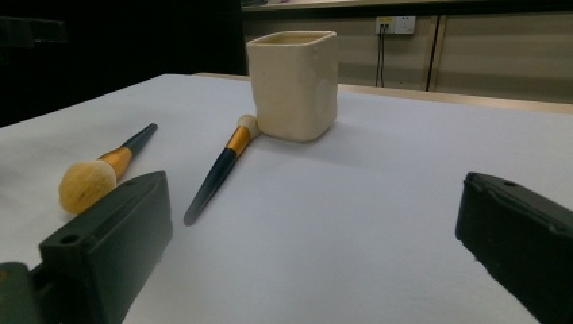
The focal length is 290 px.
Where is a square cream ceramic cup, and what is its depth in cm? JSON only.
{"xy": [293, 57], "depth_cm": 28.1}
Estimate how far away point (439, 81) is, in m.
1.408
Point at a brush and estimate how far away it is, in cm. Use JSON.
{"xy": [247, 131], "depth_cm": 34.1}
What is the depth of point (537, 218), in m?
0.066
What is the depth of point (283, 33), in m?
0.352
